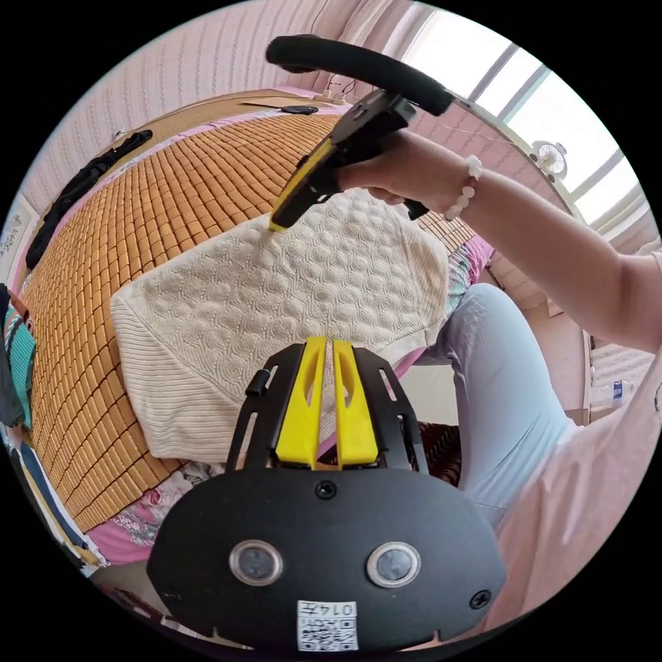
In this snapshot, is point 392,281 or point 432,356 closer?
point 392,281

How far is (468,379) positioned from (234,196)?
0.53 m

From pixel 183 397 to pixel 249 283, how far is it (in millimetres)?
134

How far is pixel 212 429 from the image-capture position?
0.15 meters

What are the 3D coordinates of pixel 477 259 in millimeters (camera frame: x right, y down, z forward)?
(358, -194, 384)

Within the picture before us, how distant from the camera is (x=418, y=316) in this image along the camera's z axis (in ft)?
0.87

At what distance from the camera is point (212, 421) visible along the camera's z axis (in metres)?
0.15

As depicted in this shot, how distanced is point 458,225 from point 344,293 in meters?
0.43

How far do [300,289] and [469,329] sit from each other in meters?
0.32

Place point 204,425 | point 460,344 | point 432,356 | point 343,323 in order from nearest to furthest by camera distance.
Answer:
point 204,425 → point 343,323 → point 460,344 → point 432,356

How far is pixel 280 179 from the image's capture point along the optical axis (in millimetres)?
300

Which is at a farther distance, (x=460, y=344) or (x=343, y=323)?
(x=460, y=344)

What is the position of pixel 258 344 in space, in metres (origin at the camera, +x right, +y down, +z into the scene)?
(-0.075, 0.007, 0.185)

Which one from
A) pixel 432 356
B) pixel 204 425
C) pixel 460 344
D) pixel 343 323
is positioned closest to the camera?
pixel 204 425

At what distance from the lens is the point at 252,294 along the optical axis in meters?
0.19

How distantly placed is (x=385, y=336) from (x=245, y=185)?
1.218 feet

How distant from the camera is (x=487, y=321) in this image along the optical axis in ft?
0.95

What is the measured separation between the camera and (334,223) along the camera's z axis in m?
0.23

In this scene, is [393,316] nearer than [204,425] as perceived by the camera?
No

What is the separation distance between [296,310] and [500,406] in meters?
0.32

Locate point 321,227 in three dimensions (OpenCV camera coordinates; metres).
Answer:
(-0.017, -0.139, 0.222)

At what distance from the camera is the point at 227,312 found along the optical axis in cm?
17.8

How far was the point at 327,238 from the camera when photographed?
22.4cm
